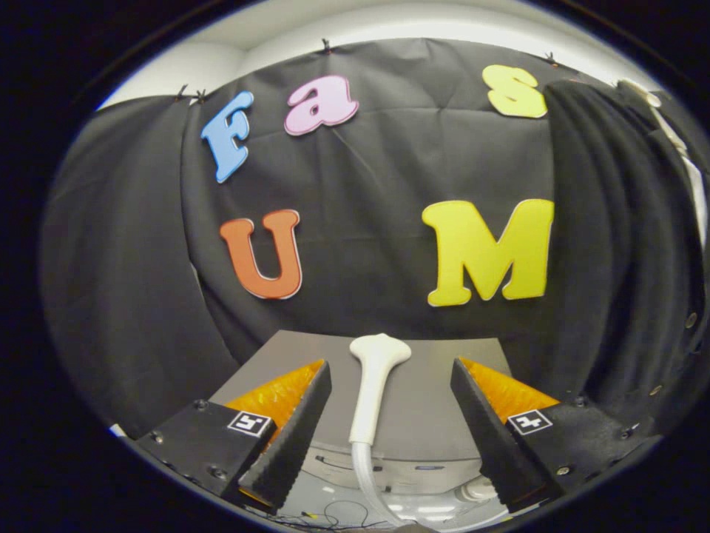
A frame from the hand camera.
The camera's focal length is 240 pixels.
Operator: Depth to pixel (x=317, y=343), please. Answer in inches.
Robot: 20.6 inches.
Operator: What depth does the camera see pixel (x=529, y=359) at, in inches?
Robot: 22.4 inches.
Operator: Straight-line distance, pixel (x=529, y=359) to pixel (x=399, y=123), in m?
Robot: 0.906 metres.
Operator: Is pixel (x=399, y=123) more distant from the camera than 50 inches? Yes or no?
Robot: No.
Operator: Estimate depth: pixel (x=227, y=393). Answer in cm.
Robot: 33.4 centimetres.
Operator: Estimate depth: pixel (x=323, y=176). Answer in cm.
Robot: 58.9 centimetres.
